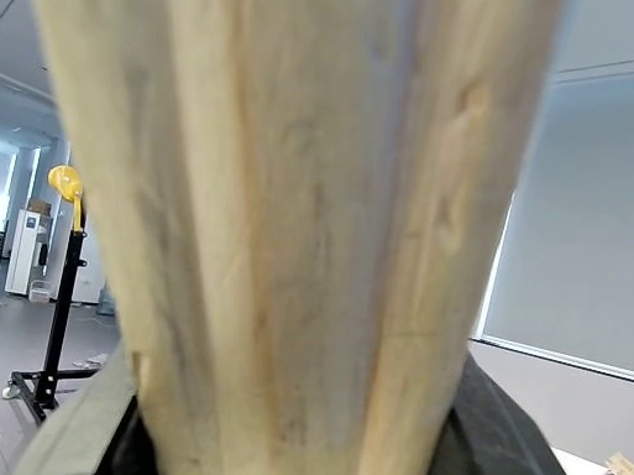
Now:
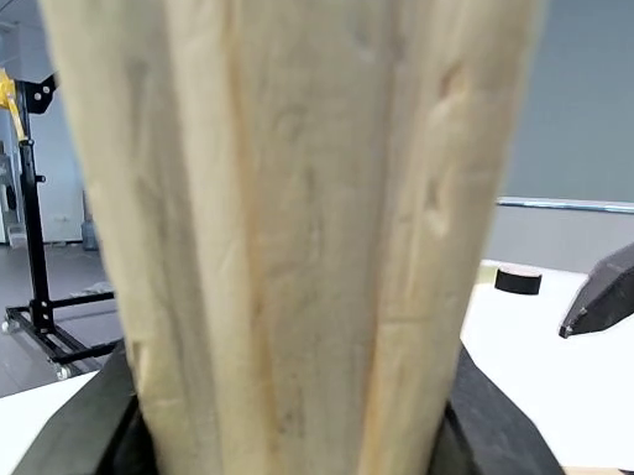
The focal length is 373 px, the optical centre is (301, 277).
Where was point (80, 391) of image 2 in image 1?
on the gripper
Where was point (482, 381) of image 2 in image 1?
on the gripper
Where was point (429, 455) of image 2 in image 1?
on the gripper
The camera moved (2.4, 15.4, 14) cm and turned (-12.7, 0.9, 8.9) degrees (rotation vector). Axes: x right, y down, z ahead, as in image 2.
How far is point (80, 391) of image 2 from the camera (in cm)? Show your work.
In image 1: it moves with the camera, so can't triangulate
Depth by eye ≈ 6.3 cm
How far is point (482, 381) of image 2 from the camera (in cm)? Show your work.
In image 1: it moves with the camera, so can't triangulate
Depth by eye ≈ 6.7 cm
